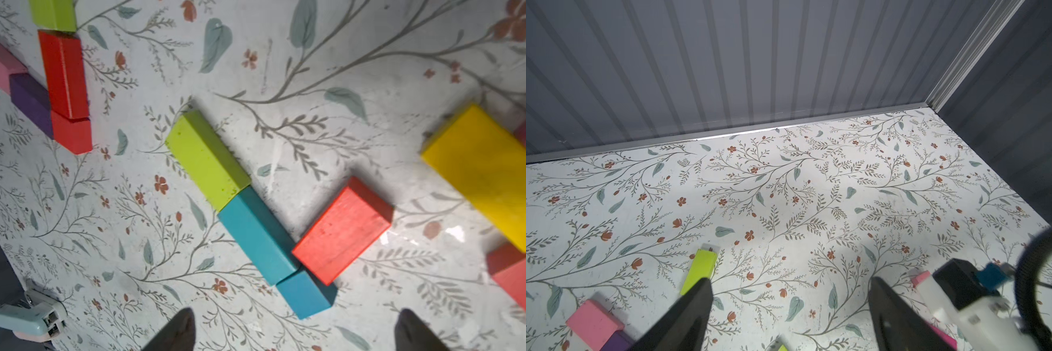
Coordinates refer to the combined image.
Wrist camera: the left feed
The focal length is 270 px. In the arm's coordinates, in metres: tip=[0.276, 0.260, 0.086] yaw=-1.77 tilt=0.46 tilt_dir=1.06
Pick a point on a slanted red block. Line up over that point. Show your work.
Slanted red block: at (342, 229)
Where the gripper would land: (349, 232)
Offset right in the picture ≈ -0.003 m
Offset up in the picture ≈ 0.000 m
Picture right, in the arm's axes = (cos(yaw), sin(yaw)) = (cos(-1.77), sin(-1.77)) = (-0.198, -0.980)
Picture up, in the arm's axes = (-sin(yaw), cos(yaw)) = (0.980, -0.198)
Move = offset right * picture right + offset up * picture up = -0.003 * (-0.198, -0.980) + 0.000 * (0.980, -0.198) = (0.001, 0.003) m
New position = tip + move = (0.276, 0.260) + (0.001, 0.003) = (0.277, 0.263) m
Length of the move = sqrt(0.001^2 + 0.003^2) = 0.003 m
Lined up before moving (within 0.02 m)? 0.003 < 0.02, so yes
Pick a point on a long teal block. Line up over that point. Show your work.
Long teal block: at (258, 235)
Where the gripper would land: (349, 232)
Offset right in the picture ≈ -0.059 m
Offset up in the picture ≈ -0.018 m
Picture right, in the arm's axes = (cos(yaw), sin(yaw)) = (cos(-1.77), sin(-1.77)) = (-0.198, -0.980)
Picture up, in the arm's axes = (-sin(yaw), cos(yaw)) = (0.980, -0.198)
Move = offset right * picture right + offset up * picture up = -0.059 * (-0.198, -0.980) + (-0.018) * (0.980, -0.198) = (-0.006, 0.061) m
New position = tip + move = (0.276, 0.260) + (-0.006, 0.061) = (0.270, 0.321) m
Length of the move = sqrt((-0.006)^2 + 0.061^2) = 0.061 m
Lined up before moving (within 0.02 m)? 0.061 >= 0.02, so no
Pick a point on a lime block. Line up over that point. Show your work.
Lime block: at (208, 159)
Where the gripper would land: (349, 232)
Offset right in the picture ≈ -0.093 m
Offset up in the picture ≈ 0.027 m
Picture right, in the arm's axes = (cos(yaw), sin(yaw)) = (cos(-1.77), sin(-1.77)) = (-0.198, -0.980)
Picture up, in the arm's axes = (-sin(yaw), cos(yaw)) = (0.980, -0.198)
Move = offset right * picture right + offset up * picture up = -0.093 * (-0.198, -0.980) + 0.027 * (0.980, -0.198) = (0.045, 0.086) m
New position = tip + move = (0.276, 0.260) + (0.045, 0.086) = (0.321, 0.346) m
Length of the move = sqrt(0.045^2 + 0.086^2) = 0.097 m
Lined up before moving (within 0.02 m)? 0.097 >= 0.02, so no
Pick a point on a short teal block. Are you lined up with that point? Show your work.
Short teal block: at (304, 294)
Where the gripper would land: (349, 232)
Offset right in the picture ≈ -0.027 m
Offset up in the picture ≈ -0.050 m
Picture right, in the arm's axes = (cos(yaw), sin(yaw)) = (cos(-1.77), sin(-1.77)) = (-0.198, -0.980)
Picture up, in the arm's axes = (-sin(yaw), cos(yaw)) = (0.980, -0.198)
Move = offset right * picture right + offset up * picture up = -0.027 * (-0.198, -0.980) + (-0.050) * (0.980, -0.198) = (-0.044, 0.036) m
New position = tip + move = (0.276, 0.260) + (-0.044, 0.036) = (0.232, 0.296) m
Length of the move = sqrt((-0.044)^2 + 0.036^2) = 0.057 m
Lined up (within 0.02 m)? 0.057 >= 0.02, so no
